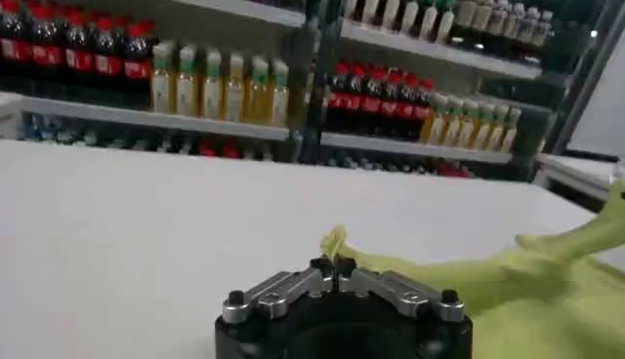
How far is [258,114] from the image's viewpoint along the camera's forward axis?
1.07 metres

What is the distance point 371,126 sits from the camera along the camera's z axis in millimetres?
1209

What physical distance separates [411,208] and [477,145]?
98.5 centimetres

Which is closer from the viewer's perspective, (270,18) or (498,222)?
(498,222)

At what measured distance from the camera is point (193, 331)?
24.0cm

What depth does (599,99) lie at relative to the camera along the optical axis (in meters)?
2.16

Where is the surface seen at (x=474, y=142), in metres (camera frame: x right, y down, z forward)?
(0.667, -0.169, 1.332)

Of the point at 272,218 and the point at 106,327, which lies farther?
the point at 272,218

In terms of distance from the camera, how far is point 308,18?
963 mm

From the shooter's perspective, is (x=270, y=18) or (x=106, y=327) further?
(x=270, y=18)

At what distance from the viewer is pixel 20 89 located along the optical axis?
34.51 inches

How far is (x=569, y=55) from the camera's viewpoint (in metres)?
1.21

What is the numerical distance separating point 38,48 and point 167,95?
322mm

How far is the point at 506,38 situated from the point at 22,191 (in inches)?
57.74

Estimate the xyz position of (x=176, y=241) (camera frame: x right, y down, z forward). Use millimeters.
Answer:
(-142, 60, 333)

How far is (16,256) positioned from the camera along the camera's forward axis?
0.27m

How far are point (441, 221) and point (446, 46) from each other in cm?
91.7
